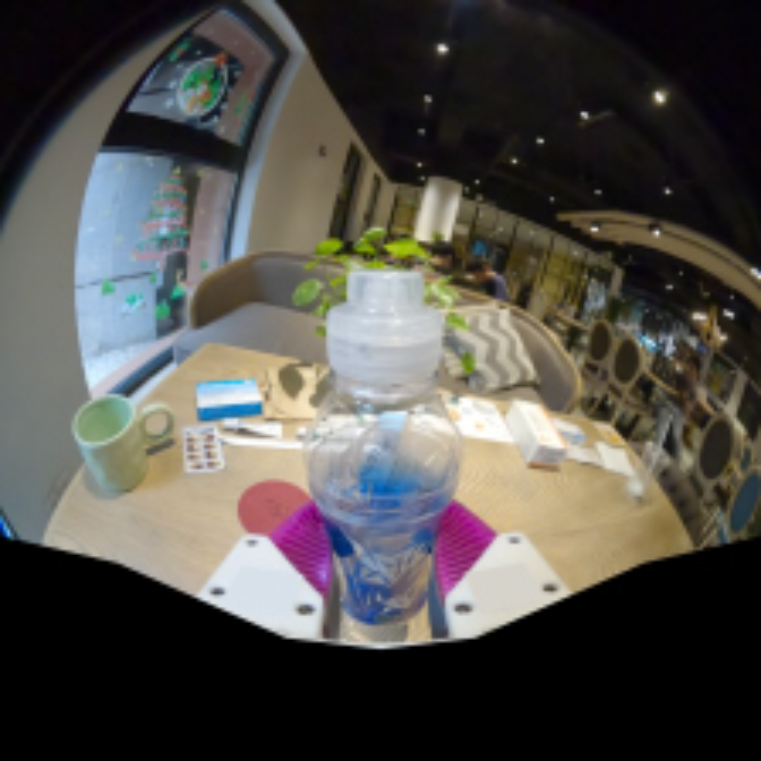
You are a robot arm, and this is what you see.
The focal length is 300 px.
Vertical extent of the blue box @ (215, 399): 3 centimetres
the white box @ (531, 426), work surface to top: 5 centimetres
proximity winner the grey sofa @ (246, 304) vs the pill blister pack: the pill blister pack
